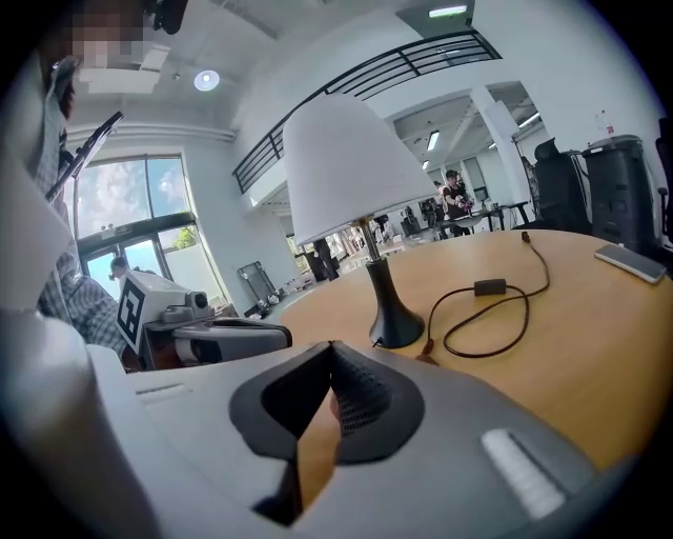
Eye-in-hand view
the camera and the surface at column 294, row 128 less than 0.1 m apart?
[1] Yes
[2] No
Answer: [2]
the camera and the surface at column 285, row 214 less than 2.2 m apart?
[1] No
[2] Yes
Answer: [1]
the camera and the surface at column 268, row 253 less than 7.4 m apart?
[1] Yes
[2] No
Answer: [1]
the camera and the surface at column 227, row 301 less than 1 m apart?
[1] No
[2] Yes
Answer: [1]
the camera and the surface at column 253, row 278 less than 8 m apart?
[1] No
[2] Yes
Answer: [2]
the camera and the surface at column 231, row 299 less than 1 m apart?
[1] No
[2] Yes
Answer: [1]
How far away from the viewer does the surface at column 461, row 281 sit?
[1] 1.33 m
[2] 0.30 m
[3] 0.81 m
[4] 0.49 m
Answer: [2]
